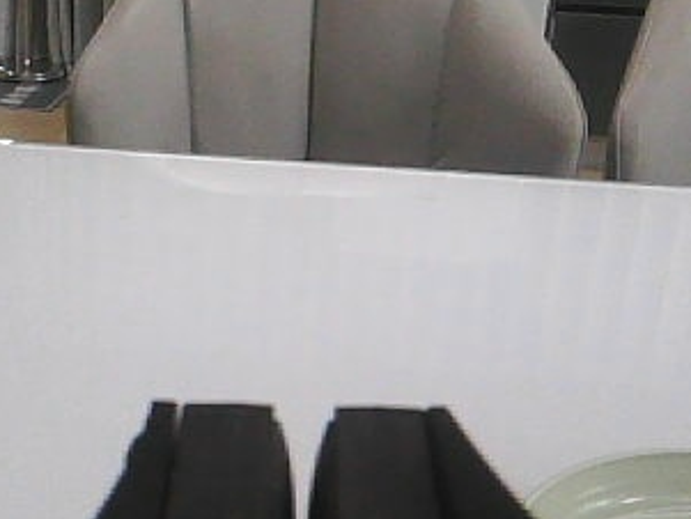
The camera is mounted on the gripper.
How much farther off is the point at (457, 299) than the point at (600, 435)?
The gap is 5.1 inches.
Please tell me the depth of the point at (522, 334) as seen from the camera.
I'd say 24.6 inches.
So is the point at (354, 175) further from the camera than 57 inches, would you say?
Nope.
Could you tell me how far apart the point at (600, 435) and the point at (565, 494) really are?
~4.0 inches
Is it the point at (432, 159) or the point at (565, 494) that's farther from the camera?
The point at (432, 159), it's more distant.
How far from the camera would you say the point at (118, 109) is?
Roughly 40.4 inches from the viewpoint.
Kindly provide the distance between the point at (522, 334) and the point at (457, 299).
It comes to 2.0 inches.
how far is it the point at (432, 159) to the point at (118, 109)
About 12.5 inches apart.
